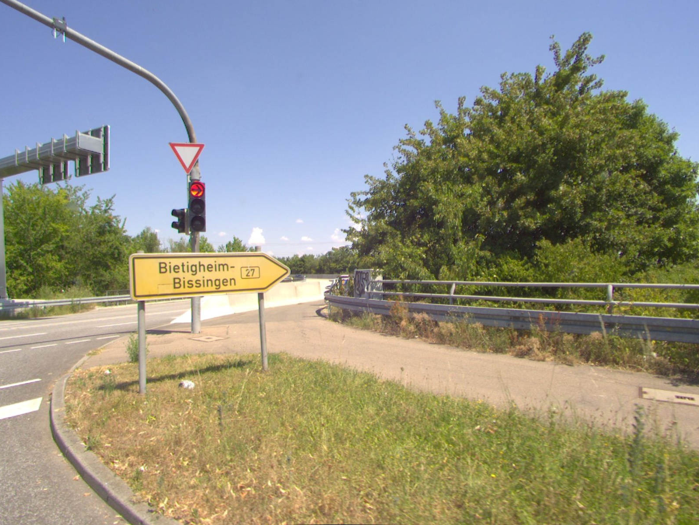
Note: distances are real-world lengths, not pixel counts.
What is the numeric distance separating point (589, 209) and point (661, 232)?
2.22 m

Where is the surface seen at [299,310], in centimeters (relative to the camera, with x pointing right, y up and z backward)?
(-196, -178, -1656)

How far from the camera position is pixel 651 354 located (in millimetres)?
6038

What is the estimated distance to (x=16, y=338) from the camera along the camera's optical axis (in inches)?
410

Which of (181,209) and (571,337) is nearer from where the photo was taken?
(571,337)

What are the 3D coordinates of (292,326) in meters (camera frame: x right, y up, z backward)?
(-1.41, -1.51, -10.43)

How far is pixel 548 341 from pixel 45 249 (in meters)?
38.0

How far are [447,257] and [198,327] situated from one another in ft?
20.0

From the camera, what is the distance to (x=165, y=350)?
783 cm

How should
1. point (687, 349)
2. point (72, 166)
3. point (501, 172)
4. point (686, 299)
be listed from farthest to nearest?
1. point (72, 166)
2. point (501, 172)
3. point (686, 299)
4. point (687, 349)

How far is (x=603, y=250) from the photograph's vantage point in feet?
31.6

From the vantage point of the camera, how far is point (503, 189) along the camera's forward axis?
10038mm

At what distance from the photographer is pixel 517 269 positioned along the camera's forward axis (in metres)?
8.82

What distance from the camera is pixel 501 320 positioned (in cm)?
734

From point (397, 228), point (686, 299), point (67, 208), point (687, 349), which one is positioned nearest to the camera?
point (687, 349)

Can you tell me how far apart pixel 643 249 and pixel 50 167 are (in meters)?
25.8

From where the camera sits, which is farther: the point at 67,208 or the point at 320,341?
the point at 67,208

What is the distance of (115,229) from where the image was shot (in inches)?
1356

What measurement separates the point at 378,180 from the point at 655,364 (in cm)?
812

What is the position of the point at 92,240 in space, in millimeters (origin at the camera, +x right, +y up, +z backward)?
(-20341, 1673, -33386)

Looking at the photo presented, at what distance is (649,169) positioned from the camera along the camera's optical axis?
11.4 metres

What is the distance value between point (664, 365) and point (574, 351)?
3.69 ft
